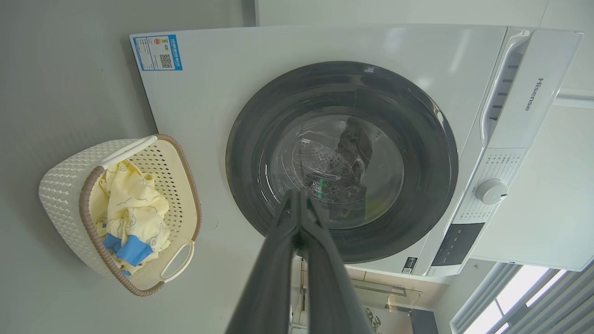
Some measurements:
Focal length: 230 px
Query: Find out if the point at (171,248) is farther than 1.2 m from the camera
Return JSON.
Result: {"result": false}
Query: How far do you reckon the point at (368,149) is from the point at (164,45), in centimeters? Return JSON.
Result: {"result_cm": 46.1}
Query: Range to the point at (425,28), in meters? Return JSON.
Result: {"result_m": 0.354}
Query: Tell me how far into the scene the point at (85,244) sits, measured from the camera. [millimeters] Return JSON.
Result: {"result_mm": 324}
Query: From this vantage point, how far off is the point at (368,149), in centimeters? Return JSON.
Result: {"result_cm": 49.8}
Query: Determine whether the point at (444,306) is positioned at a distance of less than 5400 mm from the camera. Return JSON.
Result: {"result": true}
